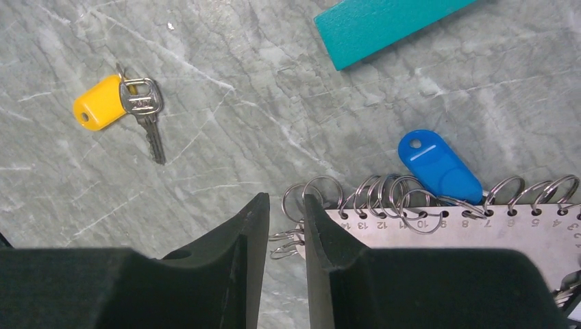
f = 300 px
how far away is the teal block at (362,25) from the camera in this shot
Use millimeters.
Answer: The distance between the lens and the teal block is 125 millimeters.
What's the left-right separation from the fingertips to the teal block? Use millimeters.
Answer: Taken left-right from the claw, the teal block is located 33 millimeters right.
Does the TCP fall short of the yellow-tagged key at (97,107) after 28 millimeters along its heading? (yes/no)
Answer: Yes
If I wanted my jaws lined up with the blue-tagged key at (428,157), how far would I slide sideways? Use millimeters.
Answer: To be in line with the blue-tagged key at (428,157), the fingertips should slide 70 millimeters right.
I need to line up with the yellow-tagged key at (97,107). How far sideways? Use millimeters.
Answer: Laterally, the yellow-tagged key at (97,107) lies away from the gripper tips by 117 millimeters left.
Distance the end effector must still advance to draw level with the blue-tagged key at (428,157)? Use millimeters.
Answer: To be level with the blue-tagged key at (428,157), the gripper must still advance 14 millimeters.
